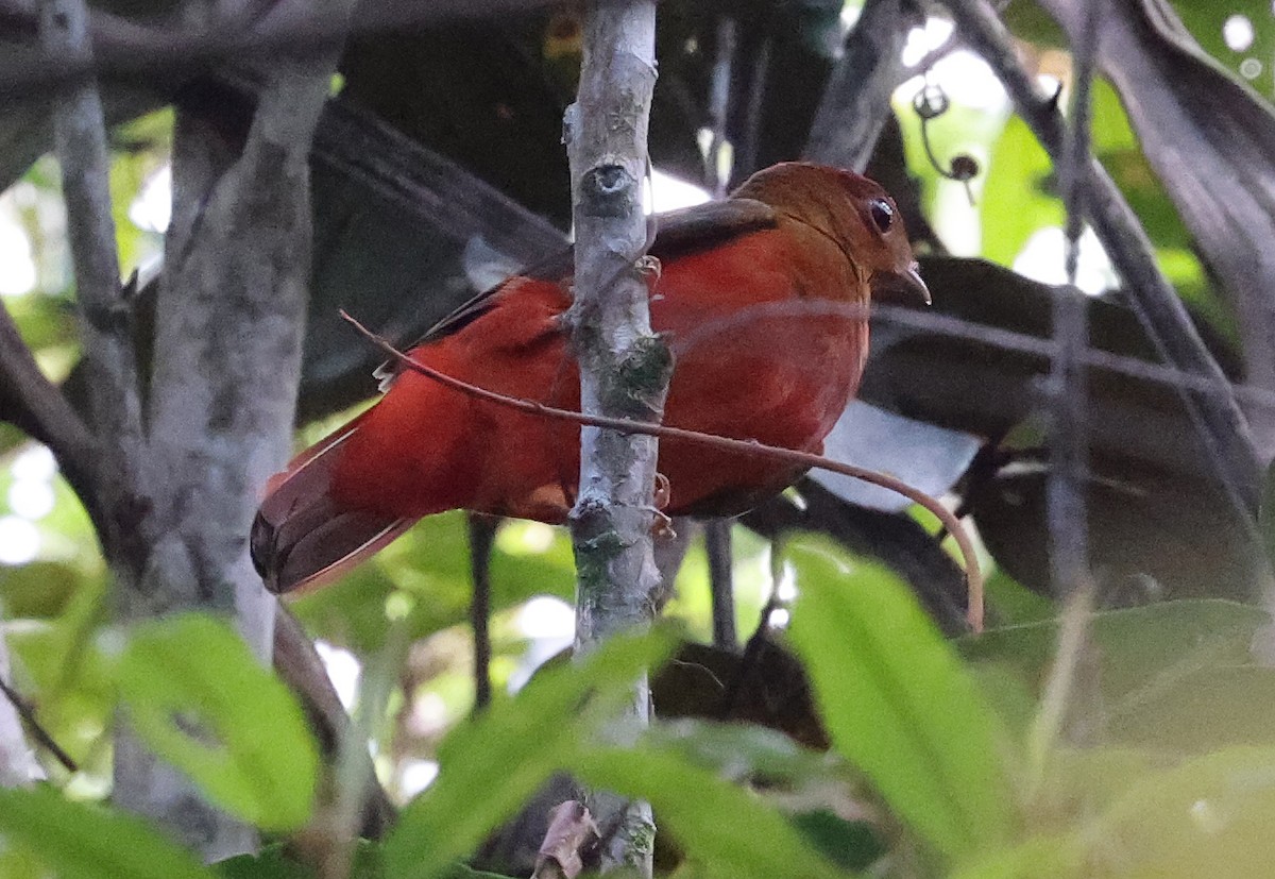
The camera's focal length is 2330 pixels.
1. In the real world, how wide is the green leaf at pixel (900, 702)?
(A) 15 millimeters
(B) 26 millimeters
B
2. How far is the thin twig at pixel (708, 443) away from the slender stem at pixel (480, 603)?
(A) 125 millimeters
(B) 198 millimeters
B
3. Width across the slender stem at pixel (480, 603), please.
6 millimeters
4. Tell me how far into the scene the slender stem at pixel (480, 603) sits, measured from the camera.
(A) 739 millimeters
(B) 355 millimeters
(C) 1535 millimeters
A
